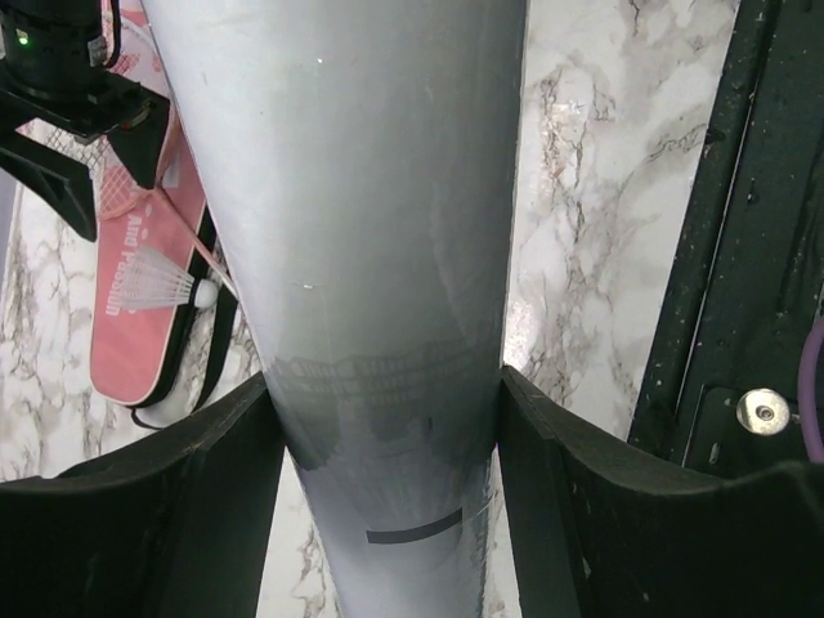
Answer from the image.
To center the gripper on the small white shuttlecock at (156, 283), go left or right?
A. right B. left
B.
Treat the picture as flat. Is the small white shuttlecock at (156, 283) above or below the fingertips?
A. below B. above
B.
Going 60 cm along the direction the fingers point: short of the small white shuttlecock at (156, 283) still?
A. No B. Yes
A.
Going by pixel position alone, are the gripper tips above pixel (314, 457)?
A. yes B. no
A.
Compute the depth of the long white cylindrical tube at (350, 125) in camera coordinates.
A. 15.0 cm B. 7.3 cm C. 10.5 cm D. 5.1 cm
B.
